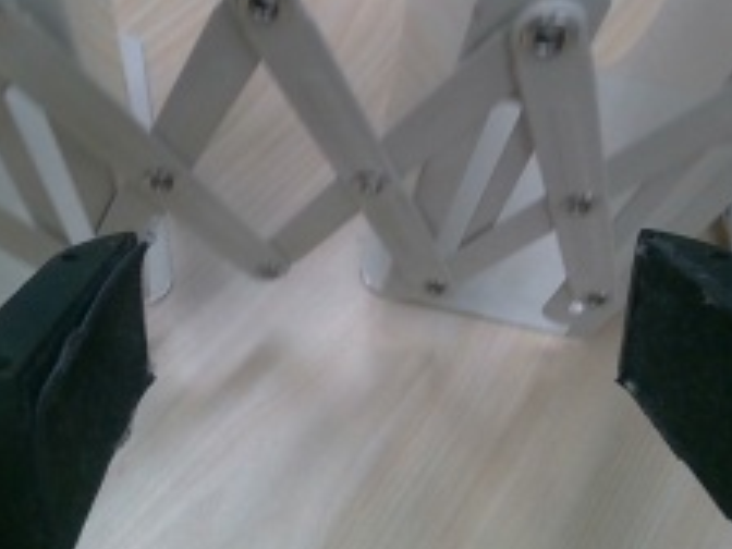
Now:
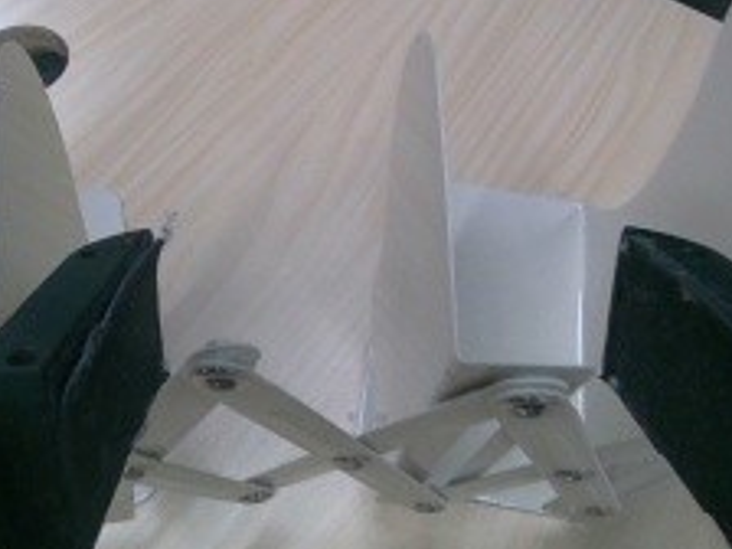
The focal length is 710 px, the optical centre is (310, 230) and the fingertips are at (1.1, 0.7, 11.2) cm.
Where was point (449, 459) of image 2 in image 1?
[463, 196]
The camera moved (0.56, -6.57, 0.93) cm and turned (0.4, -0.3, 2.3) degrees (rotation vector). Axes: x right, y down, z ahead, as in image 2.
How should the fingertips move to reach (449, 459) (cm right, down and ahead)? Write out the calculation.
In image 1: (463, 196)
Lens distortion: small
Corrected for the turn = (463, 196) rotated by (-0.4, 0.3, -2.3) degrees = (465, 195)
Disparity in y = 195 − 459 = -264 px
Pixels from centre = 195 − 230 = -35 px
Depth = (focal length × move down − pixels from centre × move ahead) ÷ disparity = (710 × (-6.57) − (-35) × 0.93) ÷ (-264) = (-4664.7 − (-32.55)) ÷ (-264) = -4632.15 ÷ (-264) = 17.5 cm
Right of the camera = (x − centre x) × depth ÷ focal length = (449 − 310) × 17.5 ÷ 710 = 3.4 cm
Down from the camera = (y − centre y) × depth ÷ focal length = (459 − 230) × 17.5 ÷ 710 = 5.6 cm
Offset = (right, down, depth) − fingertips = (3.4, 5.6, 17.5) − (1.1, 0.7, 11.2) = (2.3, 4.9, 6.3) cm
Between the fingers? no
